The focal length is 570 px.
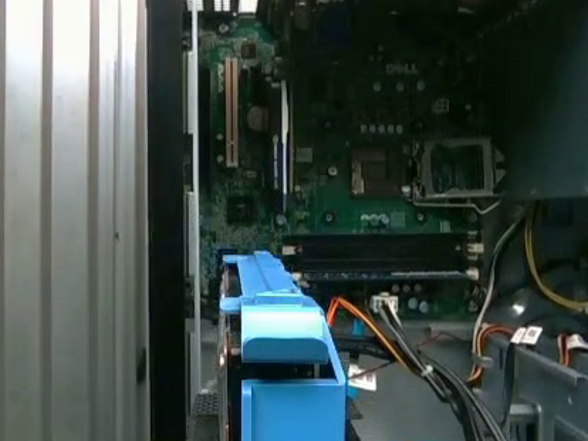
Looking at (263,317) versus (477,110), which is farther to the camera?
(477,110)

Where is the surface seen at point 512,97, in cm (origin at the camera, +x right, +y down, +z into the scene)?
(16.2, -9.2, 43.7)

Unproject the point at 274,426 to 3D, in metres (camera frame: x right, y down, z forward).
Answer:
(-0.004, 0.040, 0.112)

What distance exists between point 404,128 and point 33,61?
12.32 inches

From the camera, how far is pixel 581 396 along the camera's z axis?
1.161 ft

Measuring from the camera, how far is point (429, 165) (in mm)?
465

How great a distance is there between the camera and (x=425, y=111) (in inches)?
18.43

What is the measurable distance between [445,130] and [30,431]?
1.390ft

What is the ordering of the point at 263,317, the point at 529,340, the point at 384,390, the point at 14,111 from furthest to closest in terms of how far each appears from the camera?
the point at 384,390 > the point at 14,111 > the point at 529,340 > the point at 263,317

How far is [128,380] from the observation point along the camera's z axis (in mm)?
464

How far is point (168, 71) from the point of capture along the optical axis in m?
0.291

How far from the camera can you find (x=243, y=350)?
113 millimetres

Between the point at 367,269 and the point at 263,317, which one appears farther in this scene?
the point at 367,269

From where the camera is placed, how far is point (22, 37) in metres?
0.447

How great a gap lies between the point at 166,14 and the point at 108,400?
32.4cm

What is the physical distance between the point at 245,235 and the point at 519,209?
22.9 centimetres

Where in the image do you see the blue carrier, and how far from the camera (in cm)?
[281,410], 11.2 cm

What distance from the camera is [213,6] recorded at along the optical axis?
428 millimetres
